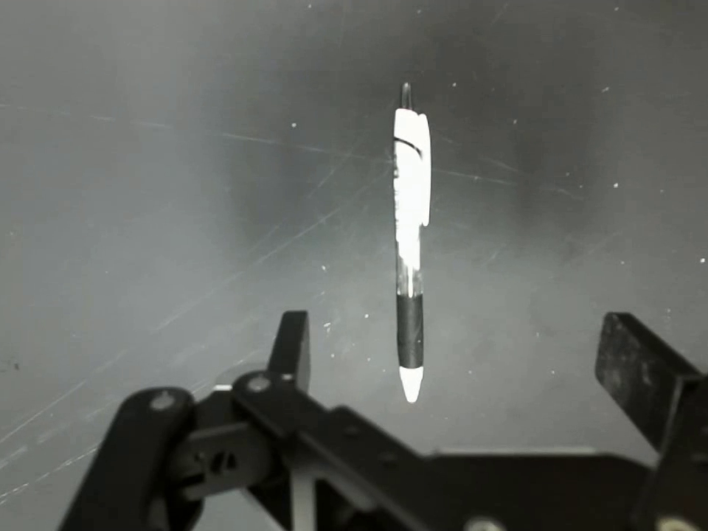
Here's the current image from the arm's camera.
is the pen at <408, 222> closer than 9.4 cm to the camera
no
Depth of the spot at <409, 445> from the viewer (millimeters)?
Approximately 267 mm.
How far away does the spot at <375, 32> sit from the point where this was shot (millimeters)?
It's 207 mm away.
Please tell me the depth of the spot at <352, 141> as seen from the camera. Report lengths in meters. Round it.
0.22 m or so.
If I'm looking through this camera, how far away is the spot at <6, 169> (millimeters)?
The depth is 219 mm.
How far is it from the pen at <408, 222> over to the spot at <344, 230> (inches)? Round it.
Just about 1 in.
